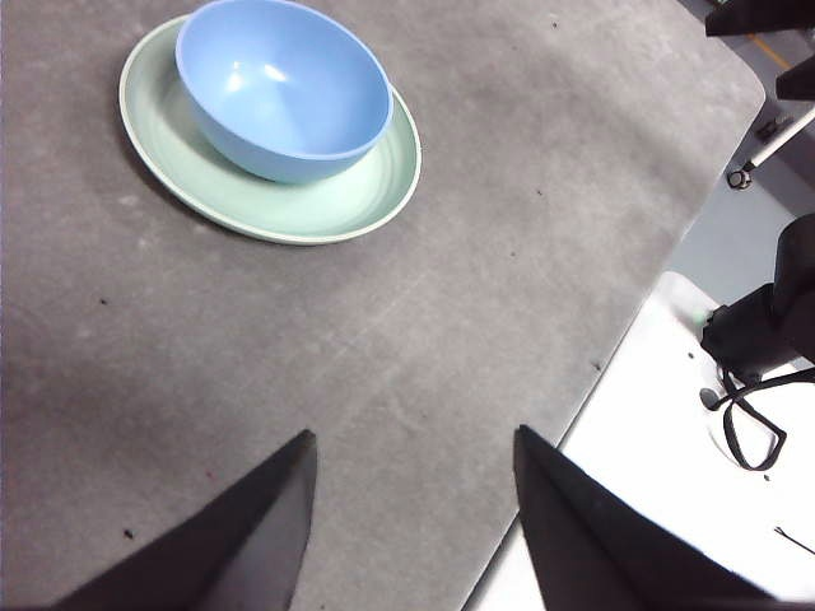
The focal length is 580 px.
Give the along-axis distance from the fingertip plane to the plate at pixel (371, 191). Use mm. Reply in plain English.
Roughly 319 mm.
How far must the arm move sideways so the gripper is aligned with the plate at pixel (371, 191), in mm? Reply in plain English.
Best guess: 34 mm left.
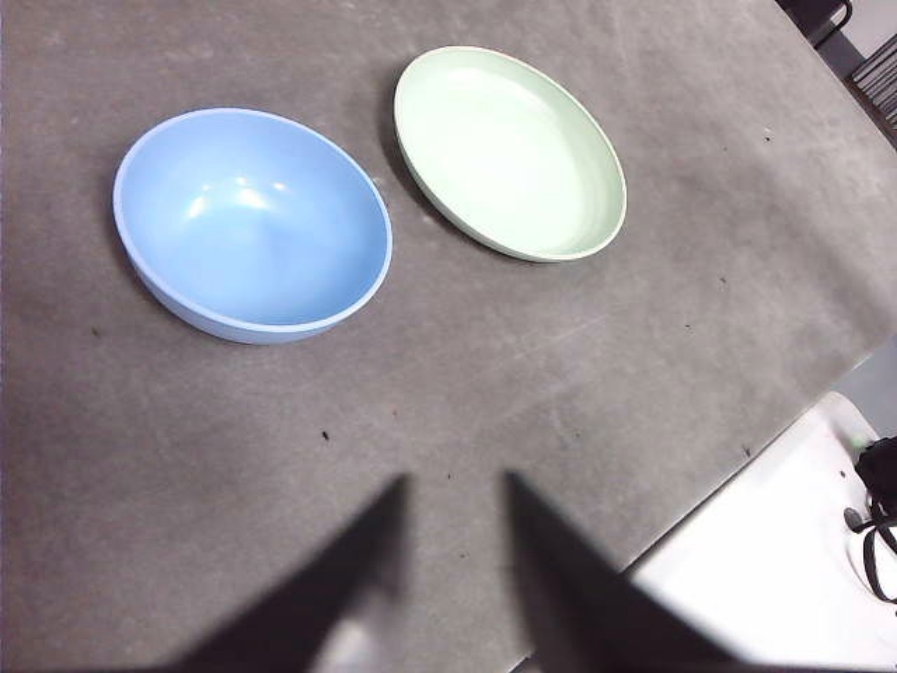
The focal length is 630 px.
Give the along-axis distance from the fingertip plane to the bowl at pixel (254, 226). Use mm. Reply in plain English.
Roughly 264 mm.
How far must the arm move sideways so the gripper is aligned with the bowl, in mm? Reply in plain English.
Best guess: 120 mm left.
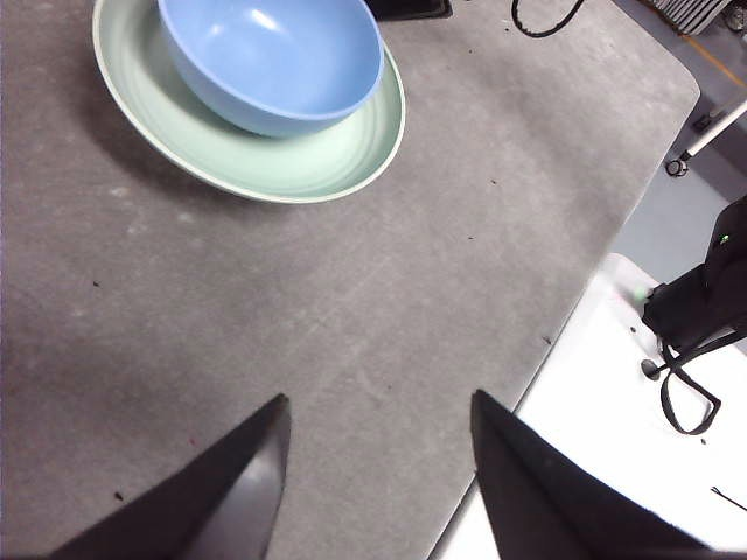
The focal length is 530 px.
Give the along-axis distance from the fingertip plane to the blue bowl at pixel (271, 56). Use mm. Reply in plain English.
Roughly 330 mm.
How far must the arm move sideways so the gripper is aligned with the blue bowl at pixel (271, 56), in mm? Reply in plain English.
Best guess: 85 mm left.
